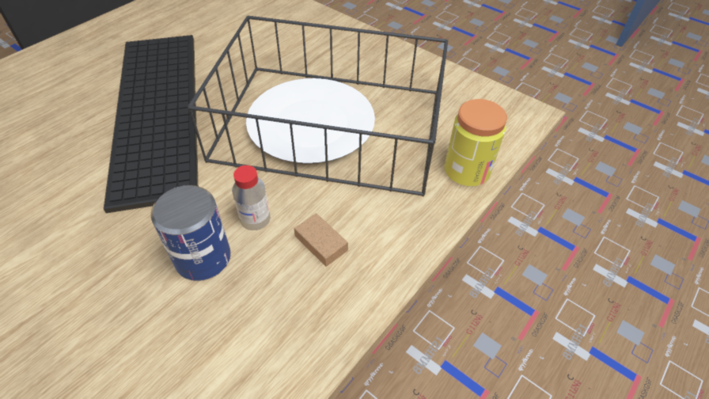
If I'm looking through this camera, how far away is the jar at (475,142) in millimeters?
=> approx. 667mm
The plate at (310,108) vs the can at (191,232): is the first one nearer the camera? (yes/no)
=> no
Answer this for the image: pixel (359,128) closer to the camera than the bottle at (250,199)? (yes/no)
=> no
